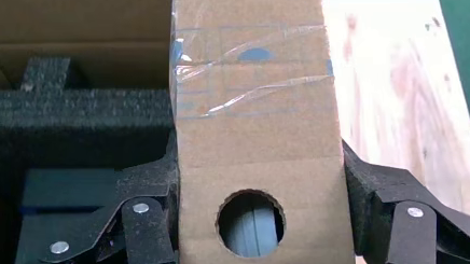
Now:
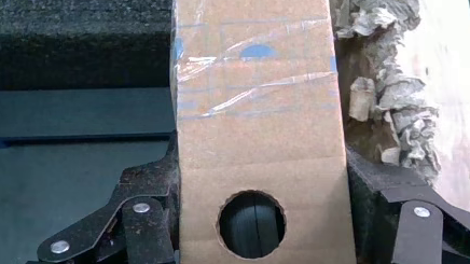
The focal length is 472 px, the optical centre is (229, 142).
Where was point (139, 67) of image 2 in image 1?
[146, 151]
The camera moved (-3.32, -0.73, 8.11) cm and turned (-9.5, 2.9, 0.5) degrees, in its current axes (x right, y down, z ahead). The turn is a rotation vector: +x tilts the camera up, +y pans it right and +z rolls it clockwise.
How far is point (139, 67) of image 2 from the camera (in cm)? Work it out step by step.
In image 1: (146, 151)
Lens distortion: small
With the camera's turn undone = (146, 151) rotated by (9.5, -2.9, -0.5) degrees = (120, 73)
Parallax in x = 120 − 139 = -19 px
Pixels from centre = 120 − 229 = -109 px
Depth = (focal length × move right − pixels from centre × move ahead) / parallax = (472 × (-3.32) − (-109) × 8.11) / (-19) = (-1567.04 − (-883.99)) / (-19) = -683.05 / (-19) = 35.9 cm
